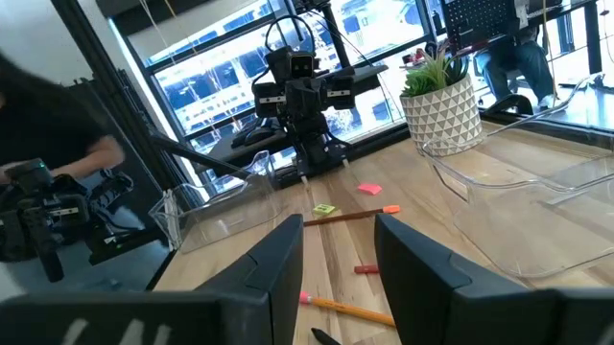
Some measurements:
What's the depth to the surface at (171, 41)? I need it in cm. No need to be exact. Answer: 295
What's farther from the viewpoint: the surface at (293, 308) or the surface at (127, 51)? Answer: surface at (127, 51)
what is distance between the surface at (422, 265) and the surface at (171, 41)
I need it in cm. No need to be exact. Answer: 344
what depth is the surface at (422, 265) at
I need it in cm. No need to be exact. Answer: 7
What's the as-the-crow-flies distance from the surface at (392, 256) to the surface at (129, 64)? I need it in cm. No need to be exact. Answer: 342
